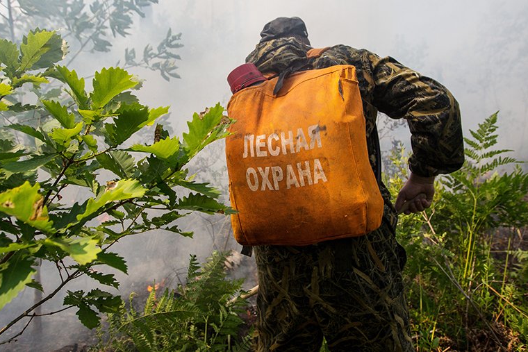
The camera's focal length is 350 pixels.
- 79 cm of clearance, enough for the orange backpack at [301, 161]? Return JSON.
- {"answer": true}
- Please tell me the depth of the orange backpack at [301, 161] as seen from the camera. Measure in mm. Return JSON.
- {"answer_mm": 925}
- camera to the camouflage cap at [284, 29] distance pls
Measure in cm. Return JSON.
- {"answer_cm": 128.4}
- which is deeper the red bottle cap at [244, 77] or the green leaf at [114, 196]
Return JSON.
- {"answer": "red bottle cap"}
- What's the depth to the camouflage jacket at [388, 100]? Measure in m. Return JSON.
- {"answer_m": 1.120}
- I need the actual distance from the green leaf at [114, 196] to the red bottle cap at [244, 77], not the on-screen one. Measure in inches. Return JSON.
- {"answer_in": 27.7}
